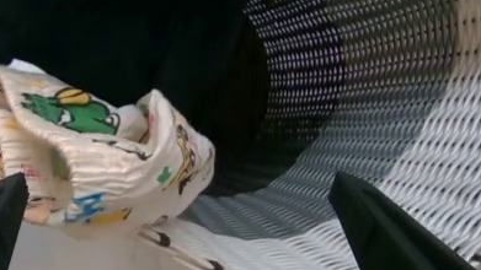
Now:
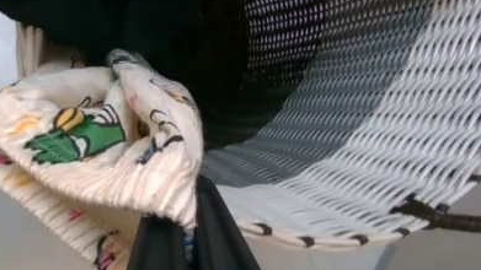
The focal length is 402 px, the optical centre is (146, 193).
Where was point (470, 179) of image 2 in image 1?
[473, 259]
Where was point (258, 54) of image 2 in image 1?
[277, 107]
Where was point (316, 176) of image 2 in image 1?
[323, 236]
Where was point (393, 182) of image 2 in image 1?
hidden
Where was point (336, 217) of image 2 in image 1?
out of view
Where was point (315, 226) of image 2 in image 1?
out of view
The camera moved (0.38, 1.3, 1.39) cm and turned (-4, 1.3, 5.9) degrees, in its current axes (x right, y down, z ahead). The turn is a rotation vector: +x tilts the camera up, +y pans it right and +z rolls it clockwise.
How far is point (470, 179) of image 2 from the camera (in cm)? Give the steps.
Same point in image 1: (473, 259)
Lens distortion: too large to triangulate
Depth ≈ 28.4 cm
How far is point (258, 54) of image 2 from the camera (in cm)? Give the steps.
Same point in image 1: (277, 107)
Lens distortion: small
With the camera's turn undone = (277, 107) rotated by (4, -1.3, -5.9) degrees = (258, 65)
Disparity in y = 65 - 54 = 11 px
Pixels from centre = 65 - 193 = -128 px
Depth = (focal length * move down - pixels from centre * move ahead) / disparity = (402 * 1.3 - (-128) * 1.39) / 11 = (522.6 - (-177.92)) / 11 = 700.52 / 11 = 63.7 cm
